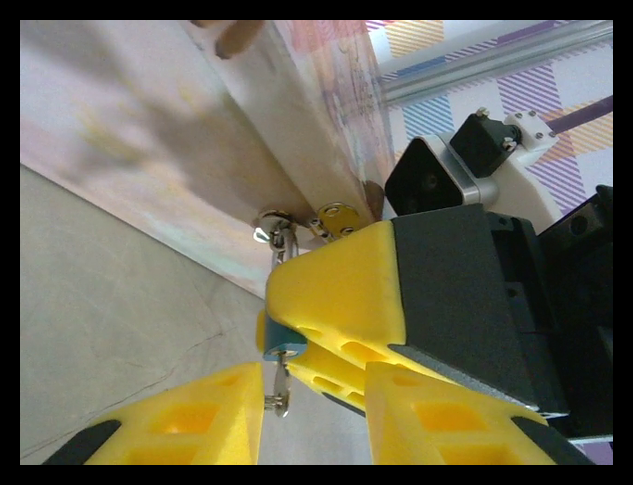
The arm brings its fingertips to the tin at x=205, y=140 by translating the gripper 28 millimeters left, 55 millimeters up and 28 millimeters forward.
